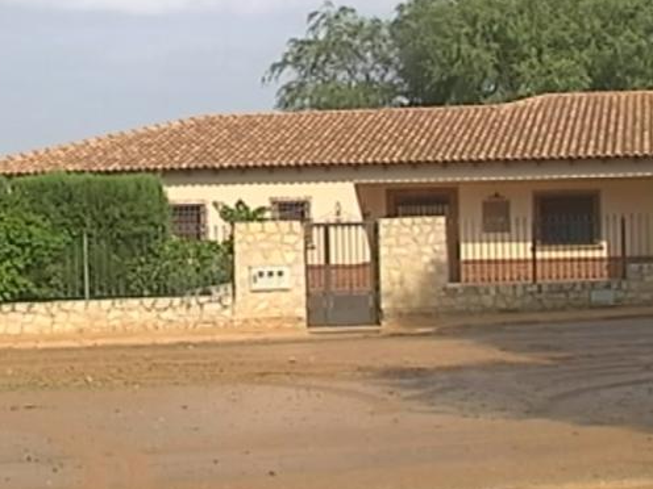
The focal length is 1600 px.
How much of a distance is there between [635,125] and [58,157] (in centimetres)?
1532

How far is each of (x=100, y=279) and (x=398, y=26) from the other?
117 feet

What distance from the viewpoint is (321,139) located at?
42.5m

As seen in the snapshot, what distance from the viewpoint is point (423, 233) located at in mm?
33446

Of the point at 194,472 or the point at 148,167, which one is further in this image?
the point at 148,167

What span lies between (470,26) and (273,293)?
29.2 metres

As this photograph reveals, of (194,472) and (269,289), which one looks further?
(269,289)

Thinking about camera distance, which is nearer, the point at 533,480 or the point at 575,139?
the point at 533,480

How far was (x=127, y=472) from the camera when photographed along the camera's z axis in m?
15.9

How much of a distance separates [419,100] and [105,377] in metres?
41.2

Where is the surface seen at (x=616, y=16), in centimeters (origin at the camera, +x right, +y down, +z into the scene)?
(1060, -834, 5852)

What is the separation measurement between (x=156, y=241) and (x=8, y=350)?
14.1 feet

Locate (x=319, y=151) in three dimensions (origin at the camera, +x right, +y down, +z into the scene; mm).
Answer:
(-187, -2393, 41143)

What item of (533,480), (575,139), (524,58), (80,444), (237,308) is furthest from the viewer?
(524,58)

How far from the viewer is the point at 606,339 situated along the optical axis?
27871mm

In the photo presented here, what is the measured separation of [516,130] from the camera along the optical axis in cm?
4183

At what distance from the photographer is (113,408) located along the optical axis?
20.8 meters

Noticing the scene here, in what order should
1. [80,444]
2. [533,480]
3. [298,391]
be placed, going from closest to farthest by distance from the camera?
1. [533,480]
2. [80,444]
3. [298,391]

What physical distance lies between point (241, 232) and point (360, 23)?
36754 mm

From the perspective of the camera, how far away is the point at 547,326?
102ft

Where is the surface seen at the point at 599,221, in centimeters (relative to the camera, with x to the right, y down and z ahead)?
(677, -57, 3965)

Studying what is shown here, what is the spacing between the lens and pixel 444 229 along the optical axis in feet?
111

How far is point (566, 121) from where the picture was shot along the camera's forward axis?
1682 inches
